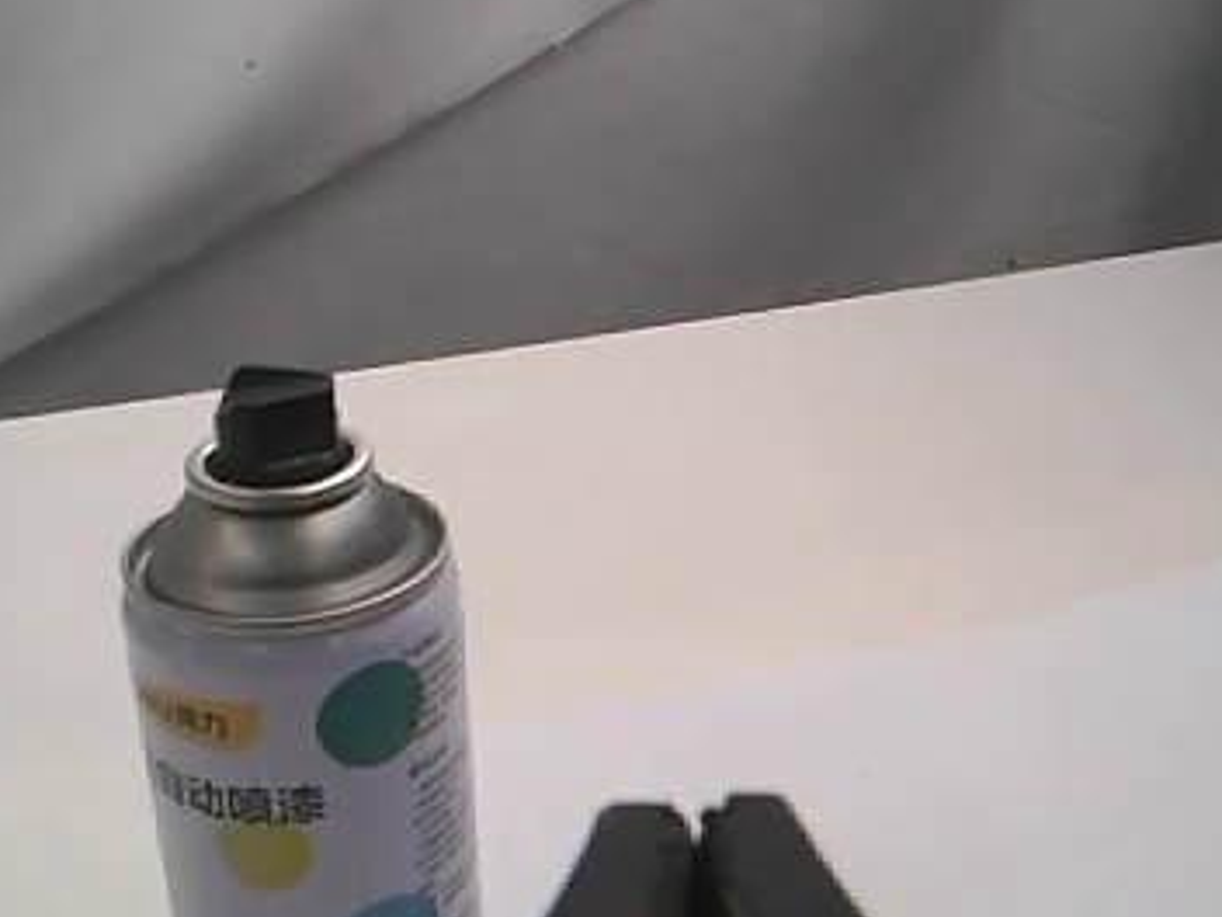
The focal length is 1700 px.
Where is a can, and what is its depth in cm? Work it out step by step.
Location: (293, 592)
Edge pixels: (153, 791), (465, 742)
Span in pixels = sqrt((465 - 153)**2 + (791 - 742)**2) = 316 px
Physical span ~ 5.5 cm
Distance from the camera = focal length * physical span / span in pixels = 1700 * 5.5 / 316 = 29.6 cm
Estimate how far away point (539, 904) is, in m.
0.403
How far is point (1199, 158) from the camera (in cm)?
116.8
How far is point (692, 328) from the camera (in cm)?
74.2
